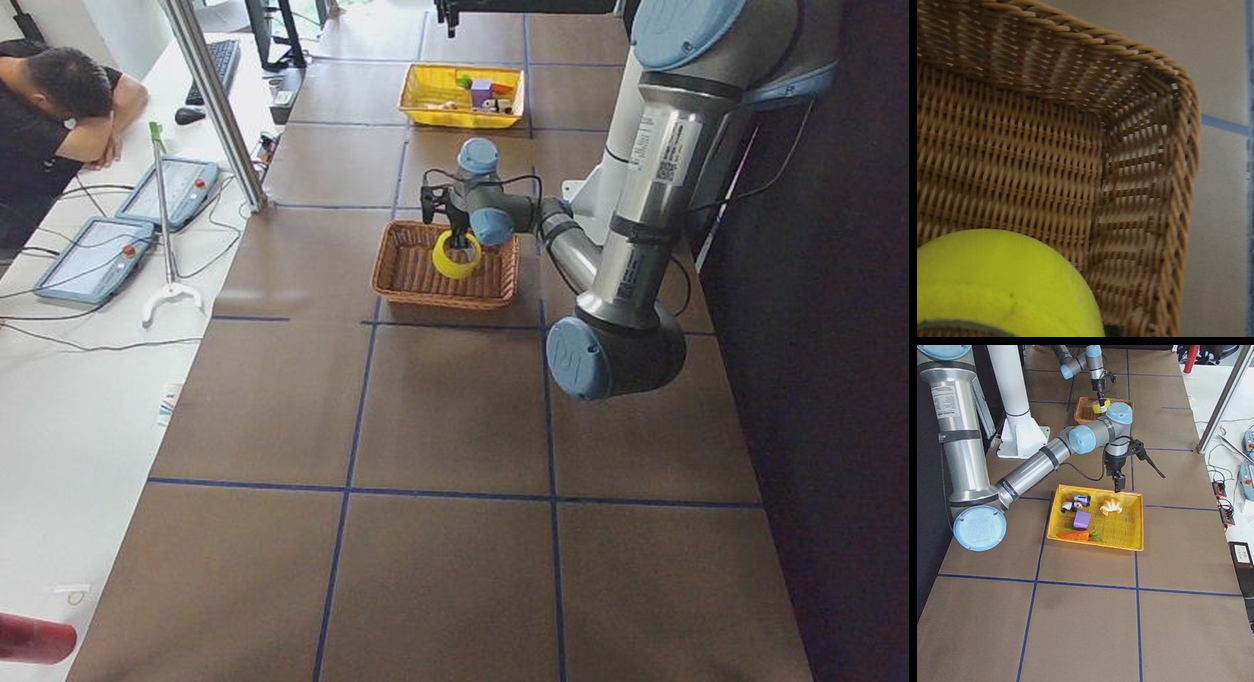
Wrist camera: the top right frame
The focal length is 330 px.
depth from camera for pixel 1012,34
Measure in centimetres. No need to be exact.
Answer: Roughly 20 centimetres from the viewpoint.
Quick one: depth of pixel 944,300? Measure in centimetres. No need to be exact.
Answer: 10 centimetres, roughly.
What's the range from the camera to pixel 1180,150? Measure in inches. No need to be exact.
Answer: Around 8 inches.
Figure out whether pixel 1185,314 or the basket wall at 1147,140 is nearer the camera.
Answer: Should be the basket wall at 1147,140.
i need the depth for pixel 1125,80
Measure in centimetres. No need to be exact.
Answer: It's 23 centimetres away.
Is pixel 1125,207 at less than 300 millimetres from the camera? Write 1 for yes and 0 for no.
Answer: 1
